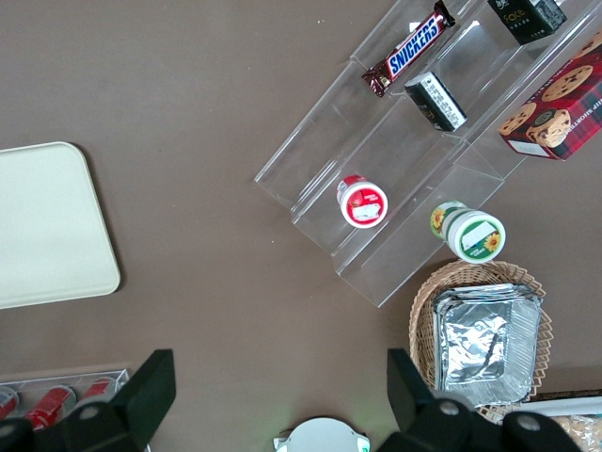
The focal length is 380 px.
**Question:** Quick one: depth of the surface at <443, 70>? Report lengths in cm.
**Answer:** About 55.1 cm from the camera.

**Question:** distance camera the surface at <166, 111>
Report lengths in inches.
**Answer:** About 22.1 in from the camera.

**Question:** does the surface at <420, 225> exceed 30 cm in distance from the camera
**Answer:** Yes.

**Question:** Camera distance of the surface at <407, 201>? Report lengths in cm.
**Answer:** Close to 58.7 cm.

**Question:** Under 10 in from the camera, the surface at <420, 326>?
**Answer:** No.

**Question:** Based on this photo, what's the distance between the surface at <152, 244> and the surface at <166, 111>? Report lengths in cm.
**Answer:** Approximately 21.6 cm.

